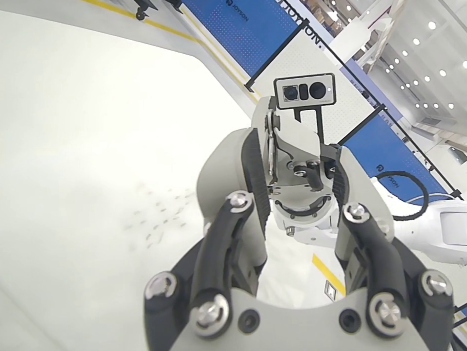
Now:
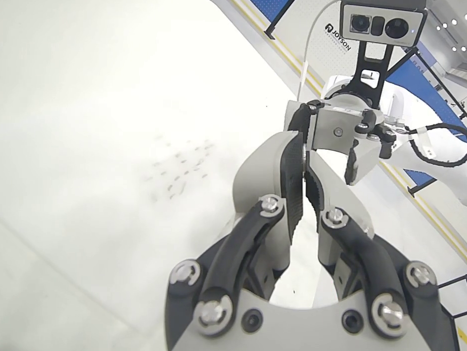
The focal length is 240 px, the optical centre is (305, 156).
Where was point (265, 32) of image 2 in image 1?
[245, 86]
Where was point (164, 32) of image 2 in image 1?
[154, 87]
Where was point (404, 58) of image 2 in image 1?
[373, 113]
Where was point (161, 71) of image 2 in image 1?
[148, 123]
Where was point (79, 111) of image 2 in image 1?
[67, 160]
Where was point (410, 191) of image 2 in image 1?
hidden
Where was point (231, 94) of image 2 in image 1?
[213, 145]
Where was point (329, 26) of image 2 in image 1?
hidden
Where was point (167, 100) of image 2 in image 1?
[152, 150]
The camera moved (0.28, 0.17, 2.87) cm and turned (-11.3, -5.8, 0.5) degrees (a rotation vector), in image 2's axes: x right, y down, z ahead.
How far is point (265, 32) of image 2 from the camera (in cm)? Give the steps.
Match in image 1: (245, 86)
Lens distortion: small
Corrected for the turn = (245, 86) rotated by (11.3, 5.8, -0.5) degrees = (266, 33)
Parallax in x = 266 - 265 = 1 px, too small to triangulate
Estimated depth ~ 309.2 cm
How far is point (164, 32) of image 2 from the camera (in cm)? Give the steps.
Match in image 1: (154, 87)
Lens distortion: too large to triangulate
Estimated depth ~ 40.4 cm
